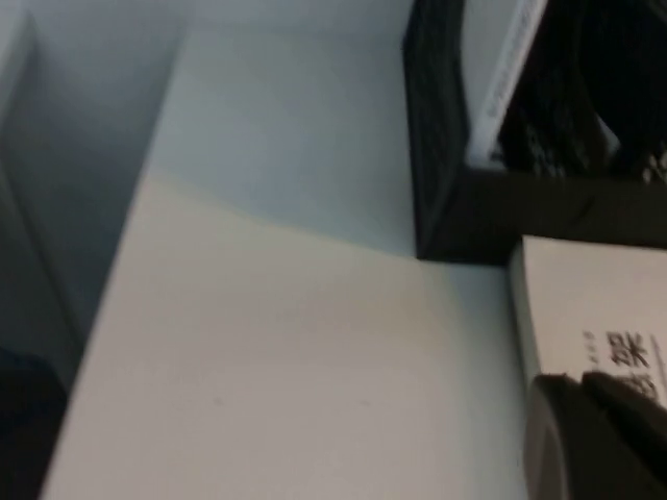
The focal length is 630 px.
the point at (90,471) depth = 32.4 centimeters
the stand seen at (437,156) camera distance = 42.9 centimeters
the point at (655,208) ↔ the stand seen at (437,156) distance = 14.6 centimeters
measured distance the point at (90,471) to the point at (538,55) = 41.5 centimeters
